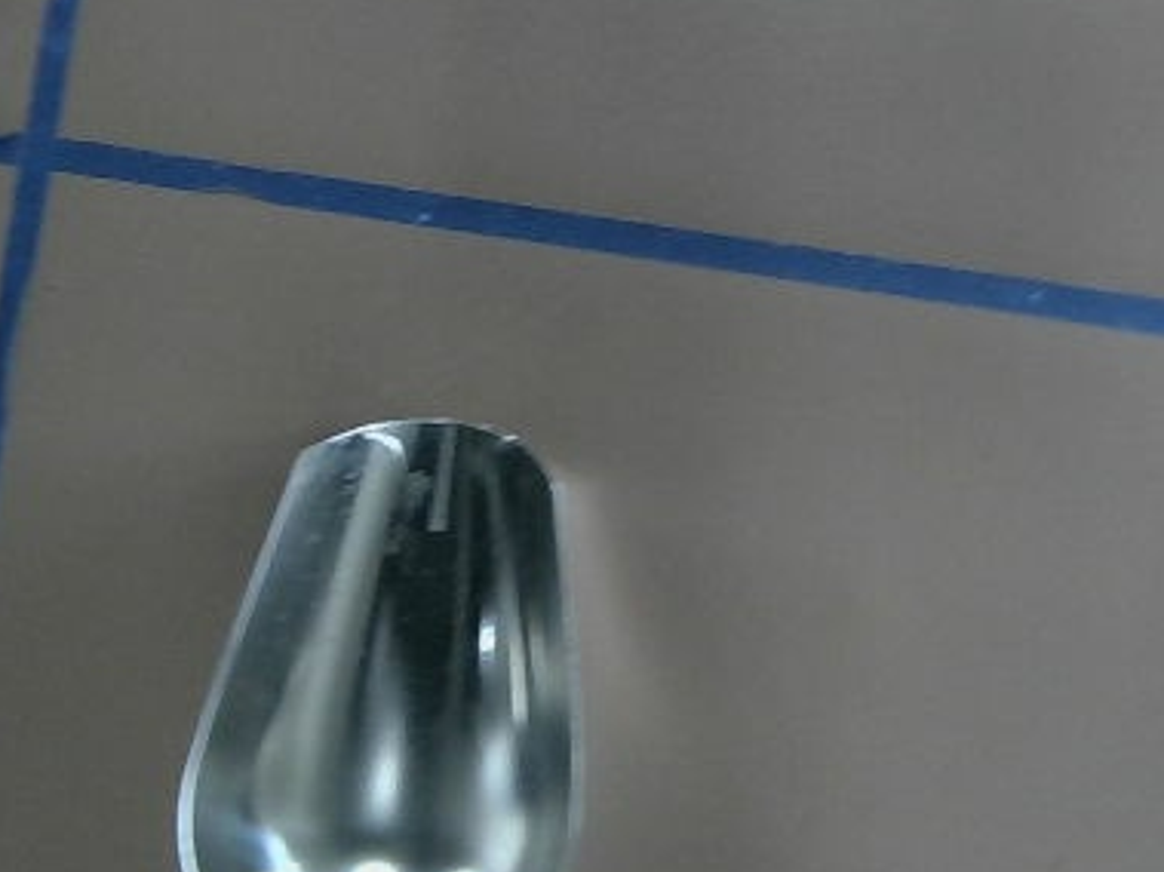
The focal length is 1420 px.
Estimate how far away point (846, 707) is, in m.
0.386
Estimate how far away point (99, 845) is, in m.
0.395
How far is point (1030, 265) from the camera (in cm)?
38.9
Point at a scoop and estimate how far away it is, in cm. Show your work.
Location: (388, 710)
Opposite edges: (185, 763), (582, 763)
Size in the image = 582 - 185 = 397 px
True size ~ 10.1 cm
Distance from the camera = focal length * true size / size in the image = 1420 * 10.1 / 397 = 36.1 cm
